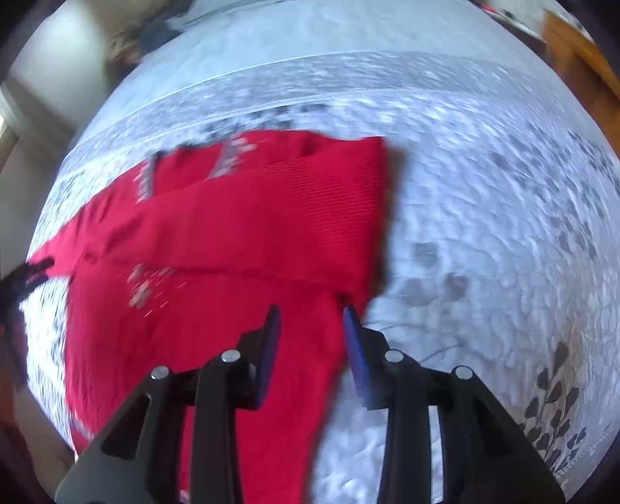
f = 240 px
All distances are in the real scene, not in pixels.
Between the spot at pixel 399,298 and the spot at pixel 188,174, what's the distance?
approximately 29.5 cm
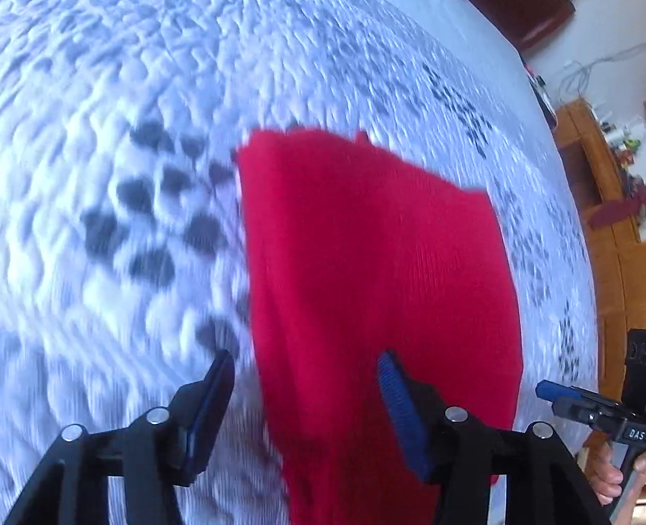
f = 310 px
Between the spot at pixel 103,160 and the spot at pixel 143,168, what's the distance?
approximately 2.2 cm
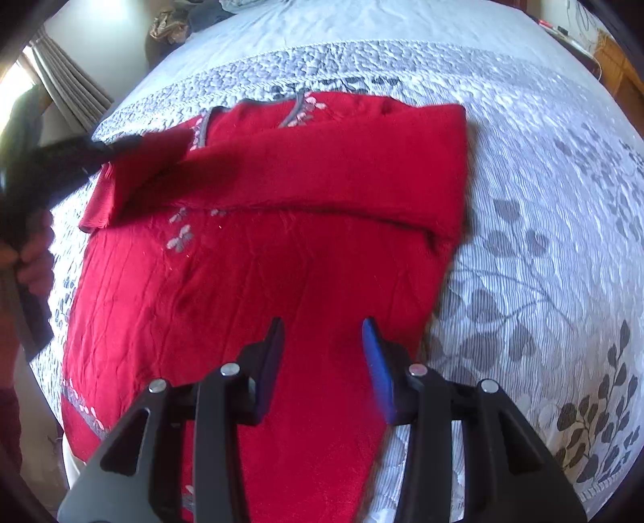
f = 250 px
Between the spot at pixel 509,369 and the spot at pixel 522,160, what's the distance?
approximately 18.8 cm
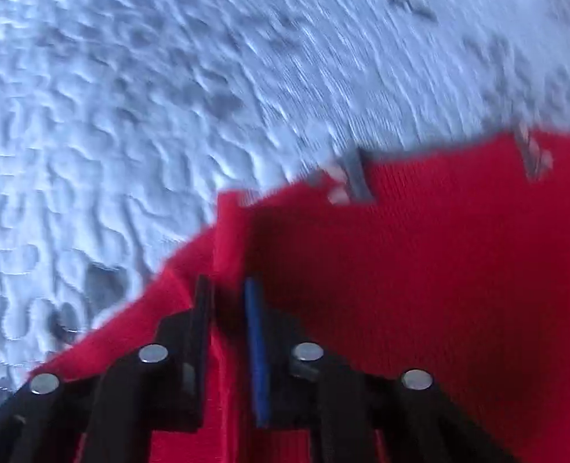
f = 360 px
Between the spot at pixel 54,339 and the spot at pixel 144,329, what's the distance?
approximately 5.1 cm
